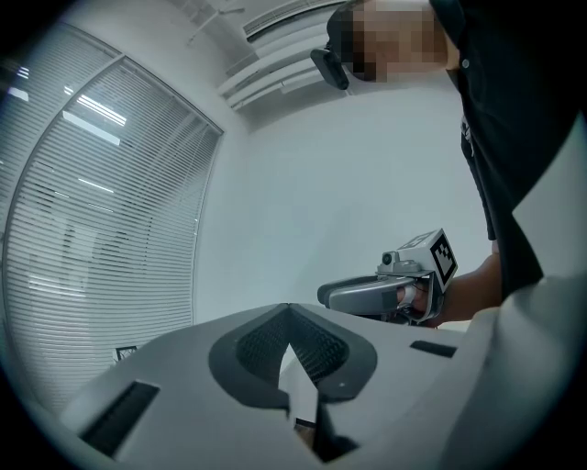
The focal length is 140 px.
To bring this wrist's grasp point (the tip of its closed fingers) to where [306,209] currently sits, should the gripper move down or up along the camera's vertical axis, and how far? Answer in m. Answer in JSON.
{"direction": "up", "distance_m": 0.220}

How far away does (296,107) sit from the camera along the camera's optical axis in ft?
3.717

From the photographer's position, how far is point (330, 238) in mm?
781

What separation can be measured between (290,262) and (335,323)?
801mm

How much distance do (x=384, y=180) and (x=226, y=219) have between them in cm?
120.7

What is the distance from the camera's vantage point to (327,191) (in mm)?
837

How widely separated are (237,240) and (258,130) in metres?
1.220

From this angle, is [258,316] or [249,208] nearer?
[258,316]

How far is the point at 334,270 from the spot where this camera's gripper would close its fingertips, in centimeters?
68.3

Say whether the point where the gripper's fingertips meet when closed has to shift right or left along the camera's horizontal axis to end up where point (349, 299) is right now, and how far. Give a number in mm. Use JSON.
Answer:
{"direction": "right", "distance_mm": 44}

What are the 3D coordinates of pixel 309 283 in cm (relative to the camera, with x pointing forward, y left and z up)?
(78.7, -9.8, -28.2)

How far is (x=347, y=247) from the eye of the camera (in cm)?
73.2

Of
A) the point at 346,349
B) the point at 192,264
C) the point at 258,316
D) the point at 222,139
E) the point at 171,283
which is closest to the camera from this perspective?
the point at 346,349

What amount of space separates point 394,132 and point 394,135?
2.9 cm

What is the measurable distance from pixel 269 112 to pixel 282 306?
195.7 cm

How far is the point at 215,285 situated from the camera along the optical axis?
3.149 feet

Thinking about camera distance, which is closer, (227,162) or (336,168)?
(336,168)

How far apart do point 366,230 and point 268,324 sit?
2.475 ft

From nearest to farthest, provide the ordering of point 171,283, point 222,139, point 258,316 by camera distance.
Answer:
point 258,316, point 171,283, point 222,139

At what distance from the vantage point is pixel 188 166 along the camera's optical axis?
80.4cm

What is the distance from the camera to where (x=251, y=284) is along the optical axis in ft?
3.149

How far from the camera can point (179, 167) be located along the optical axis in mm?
742

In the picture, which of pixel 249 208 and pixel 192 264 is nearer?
pixel 192 264

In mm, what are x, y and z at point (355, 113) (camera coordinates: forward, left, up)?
(847, -507, 993)

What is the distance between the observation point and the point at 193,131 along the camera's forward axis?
80.8 centimetres

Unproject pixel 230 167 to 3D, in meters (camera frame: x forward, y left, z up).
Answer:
(1.174, 0.593, 0.649)

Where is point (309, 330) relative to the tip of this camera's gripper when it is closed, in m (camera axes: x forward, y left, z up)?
(-0.033, -0.003, -0.007)
